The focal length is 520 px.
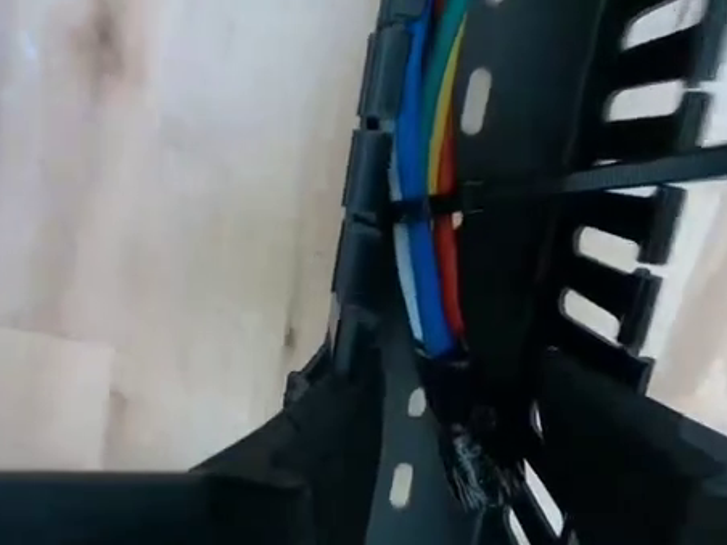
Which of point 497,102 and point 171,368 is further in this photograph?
point 171,368

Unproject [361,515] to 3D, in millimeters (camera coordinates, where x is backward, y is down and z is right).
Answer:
(-81, 38, 0)

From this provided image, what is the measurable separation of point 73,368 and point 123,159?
2.41 inches

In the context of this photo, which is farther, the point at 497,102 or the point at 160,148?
the point at 160,148

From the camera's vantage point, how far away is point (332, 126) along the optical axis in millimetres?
143

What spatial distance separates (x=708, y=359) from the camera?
18.1 centimetres

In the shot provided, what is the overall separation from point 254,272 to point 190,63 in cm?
5.7

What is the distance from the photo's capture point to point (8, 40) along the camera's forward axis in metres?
0.131

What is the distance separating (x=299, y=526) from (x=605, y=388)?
2.06 inches

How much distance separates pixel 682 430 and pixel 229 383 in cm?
12.4

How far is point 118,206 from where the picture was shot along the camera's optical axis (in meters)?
0.143

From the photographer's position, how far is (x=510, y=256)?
111 mm

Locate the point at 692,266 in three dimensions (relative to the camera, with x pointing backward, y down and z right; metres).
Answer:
(-0.170, -0.002, 0.112)

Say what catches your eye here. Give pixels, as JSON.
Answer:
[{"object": "cables", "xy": [417, 190]}, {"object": "black zip-tie", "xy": [714, 155]}]

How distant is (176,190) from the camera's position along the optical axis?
0.143 metres

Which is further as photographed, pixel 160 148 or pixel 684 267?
pixel 684 267

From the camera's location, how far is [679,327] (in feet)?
0.574

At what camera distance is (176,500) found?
0.035m
